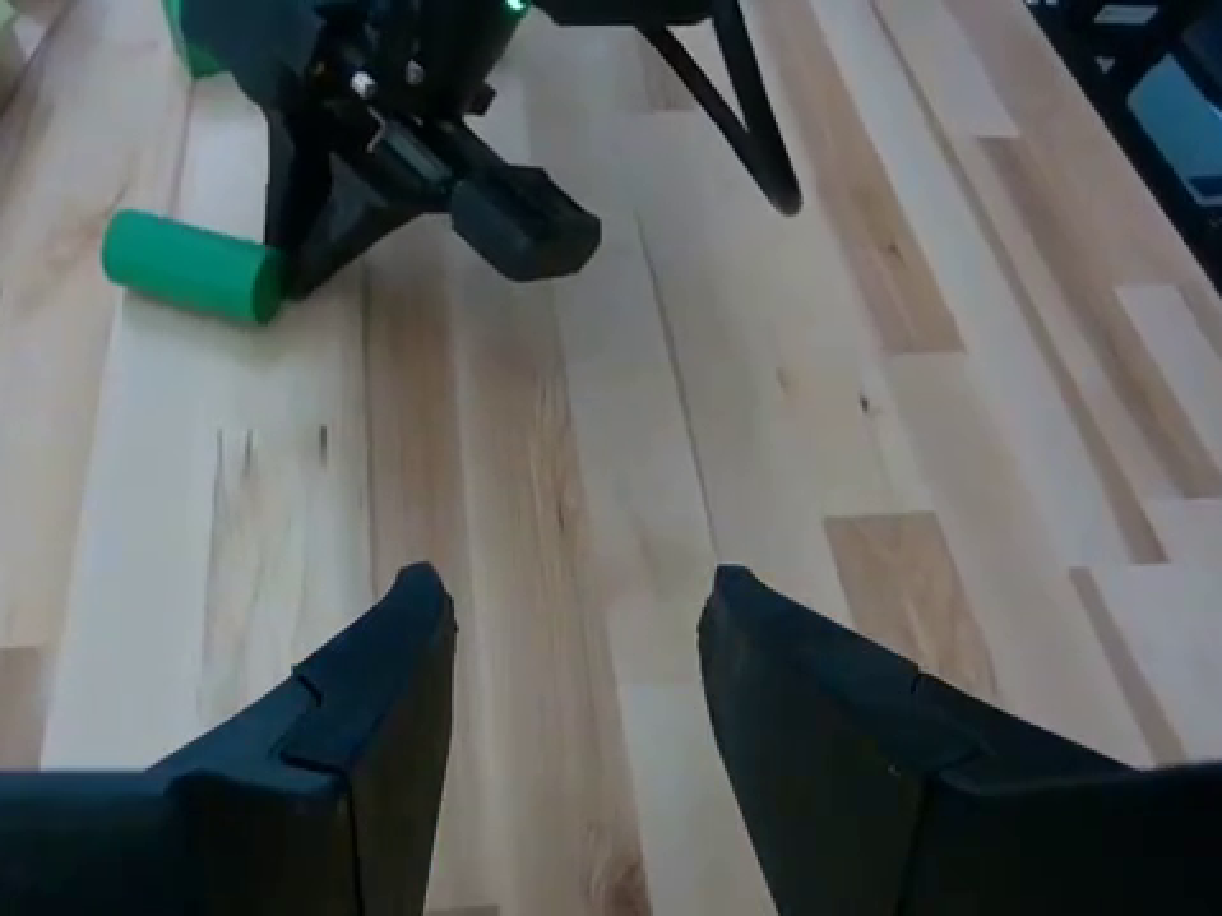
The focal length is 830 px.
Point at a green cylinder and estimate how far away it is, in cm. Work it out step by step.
Position in the image: (197, 269)
Edge pixels: (105, 245), (279, 293)
Size in the image = √((279 − 105)² + (293 − 245)²) = 180 px
Physical size ≈ 6.8 cm
Distance = focal length × physical size ÷ size in the image = 830 × 6.8 ÷ 180 = 31.4 cm
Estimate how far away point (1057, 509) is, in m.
0.317
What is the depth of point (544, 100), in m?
0.407
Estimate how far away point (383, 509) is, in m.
0.291
